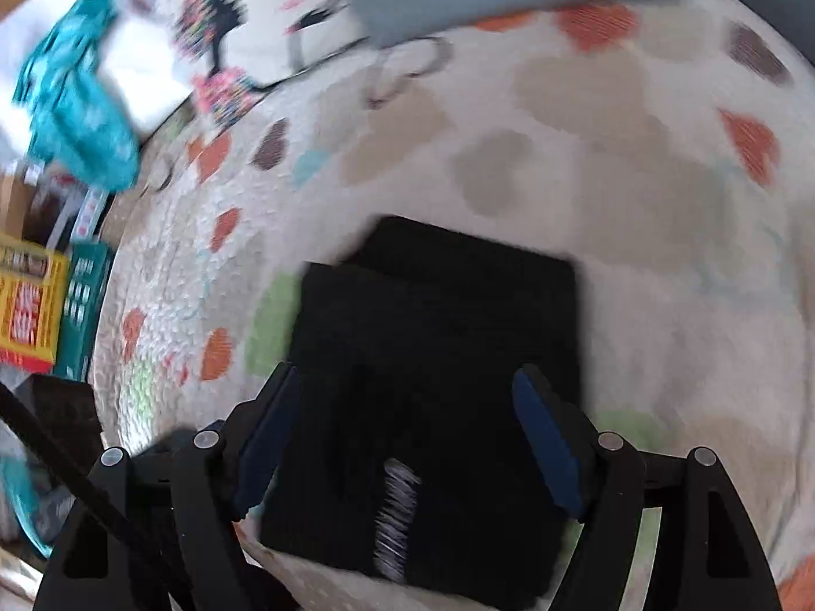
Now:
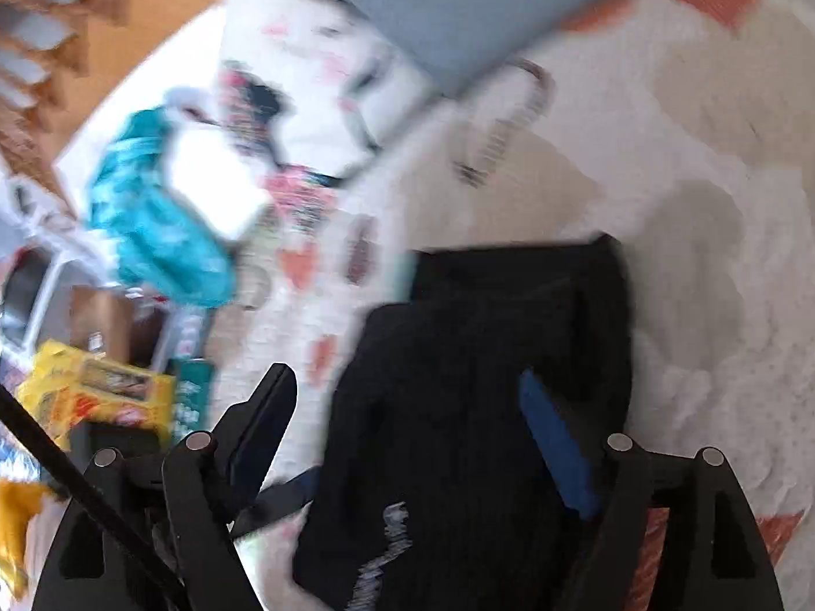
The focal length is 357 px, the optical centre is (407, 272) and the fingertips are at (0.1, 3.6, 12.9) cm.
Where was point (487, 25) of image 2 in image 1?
[430, 8]
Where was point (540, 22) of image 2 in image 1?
[465, 17]
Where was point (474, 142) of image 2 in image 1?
[383, 82]
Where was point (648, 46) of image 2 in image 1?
[526, 50]
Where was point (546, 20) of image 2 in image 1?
[470, 17]
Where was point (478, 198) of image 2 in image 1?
[375, 118]
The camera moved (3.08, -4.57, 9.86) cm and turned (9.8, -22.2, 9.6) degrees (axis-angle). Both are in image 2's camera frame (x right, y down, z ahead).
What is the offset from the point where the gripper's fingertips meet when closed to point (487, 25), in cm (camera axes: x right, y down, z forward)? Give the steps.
Match in image 1: (430, 8)
Lens distortion: too large to triangulate
Depth by eye ≈ 23.2 cm
Right of the camera ≈ 6.5 cm
Down from the camera ≈ -19.9 cm
Offset = (right, down, depth) - fingertips = (6.5, -19.9, 23.2) - (0.1, 3.6, 12.9) = (6.4, -23.5, 10.3) cm
Between the fingers? no
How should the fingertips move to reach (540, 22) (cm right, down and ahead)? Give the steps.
Match in image 1: (465, 17)
Lens distortion: too large to triangulate
Depth by eye ≈ 20.9 cm
Right of the camera ≈ 10.2 cm
Down from the camera ≈ -19.1 cm
Offset = (right, down, depth) - fingertips = (10.2, -19.1, 20.9) - (0.1, 3.6, 12.9) = (10.1, -22.7, 8.0) cm
Between the fingers? no
